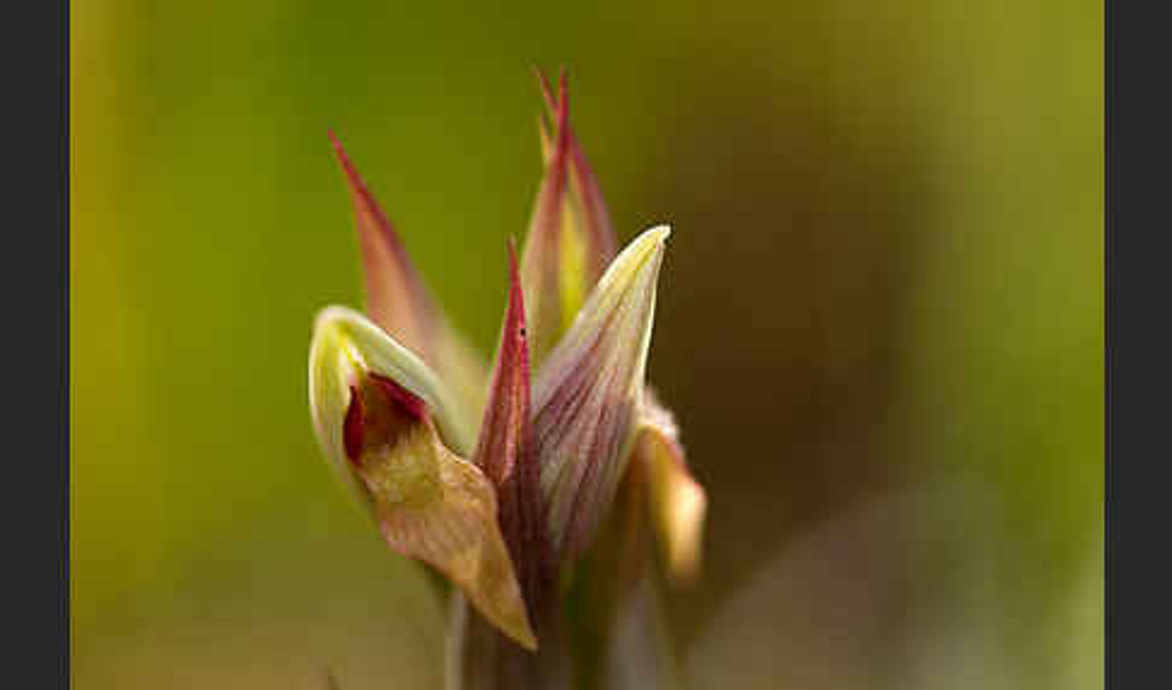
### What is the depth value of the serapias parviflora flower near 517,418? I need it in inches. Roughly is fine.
5 inches

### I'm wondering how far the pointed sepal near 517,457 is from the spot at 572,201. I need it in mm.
19 millimeters

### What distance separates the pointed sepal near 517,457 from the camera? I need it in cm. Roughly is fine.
12 centimeters

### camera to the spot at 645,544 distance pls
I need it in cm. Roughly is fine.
13 centimeters

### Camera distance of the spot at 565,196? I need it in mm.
134 millimeters

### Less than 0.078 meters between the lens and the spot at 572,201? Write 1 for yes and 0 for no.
0

